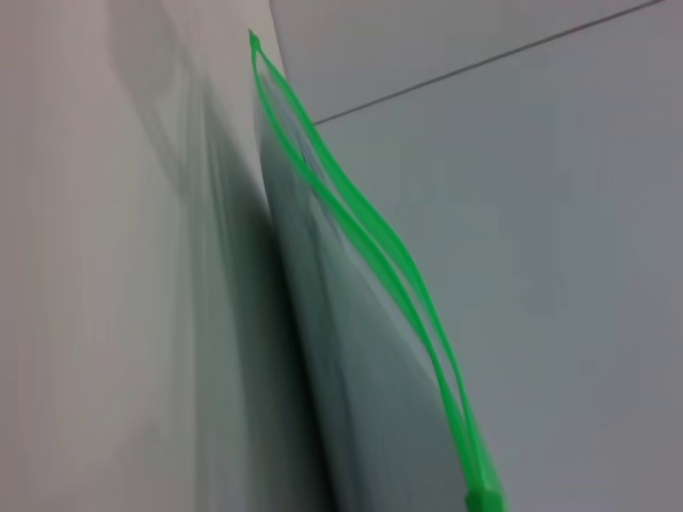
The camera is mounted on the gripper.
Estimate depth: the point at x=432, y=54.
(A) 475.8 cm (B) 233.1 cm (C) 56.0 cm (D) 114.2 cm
(C) 56.0 cm
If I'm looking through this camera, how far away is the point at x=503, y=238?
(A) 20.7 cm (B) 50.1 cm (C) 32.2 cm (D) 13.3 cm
(B) 50.1 cm
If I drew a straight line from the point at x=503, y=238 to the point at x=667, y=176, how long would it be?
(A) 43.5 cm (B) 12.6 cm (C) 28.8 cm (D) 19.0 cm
(B) 12.6 cm
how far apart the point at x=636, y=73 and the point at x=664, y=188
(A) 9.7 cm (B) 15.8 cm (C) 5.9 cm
(A) 9.7 cm
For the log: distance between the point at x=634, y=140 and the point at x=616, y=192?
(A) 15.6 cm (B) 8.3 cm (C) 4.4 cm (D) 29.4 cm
(C) 4.4 cm
